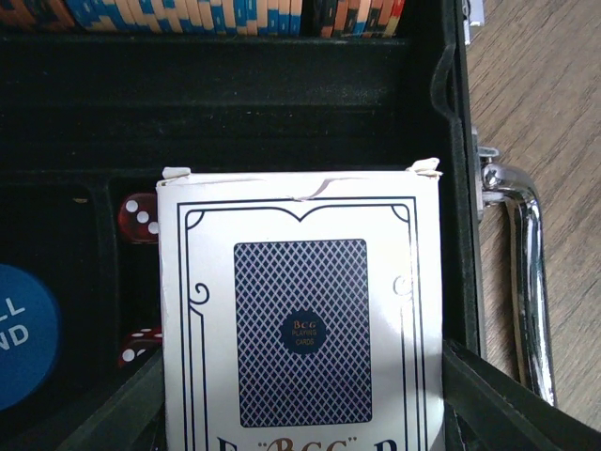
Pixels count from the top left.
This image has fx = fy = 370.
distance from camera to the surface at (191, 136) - 13.0 centimetres.
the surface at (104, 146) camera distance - 12.5 centimetres.
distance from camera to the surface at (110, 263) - 11.5 centimetres.
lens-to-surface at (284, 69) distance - 12.7 centimetres.
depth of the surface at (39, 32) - 11.4 centimetres.
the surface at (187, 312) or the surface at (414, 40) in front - The surface at (187, 312).
